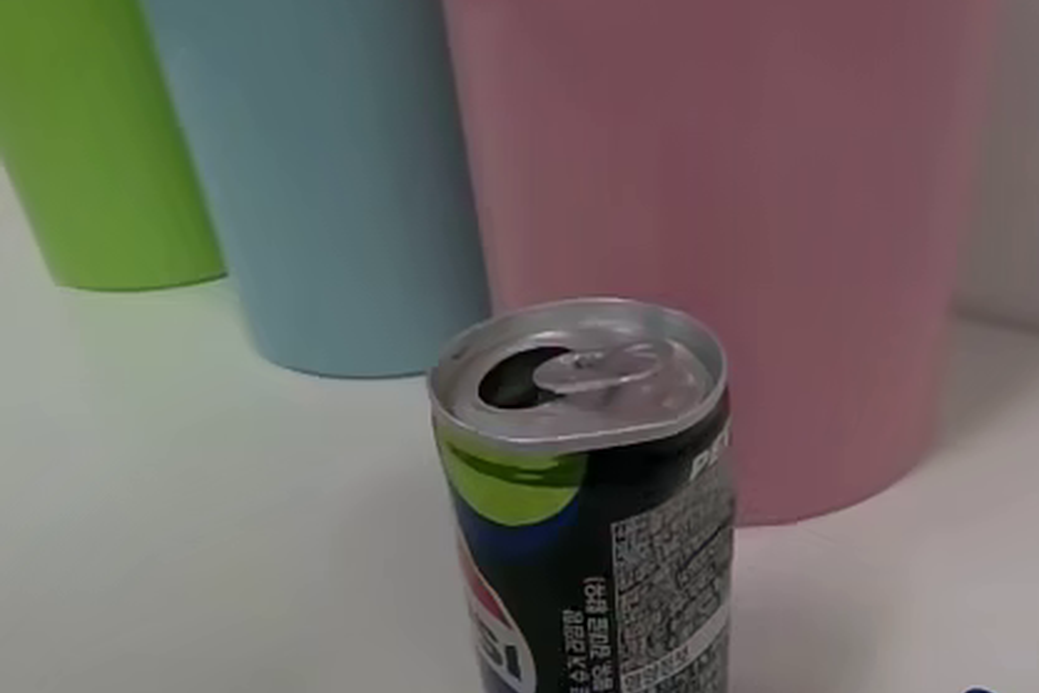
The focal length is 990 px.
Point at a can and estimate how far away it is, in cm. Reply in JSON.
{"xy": [591, 487], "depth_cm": 15.4}
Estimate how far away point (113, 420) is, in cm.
37.7
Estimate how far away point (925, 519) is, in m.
0.29
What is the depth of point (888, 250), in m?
0.25
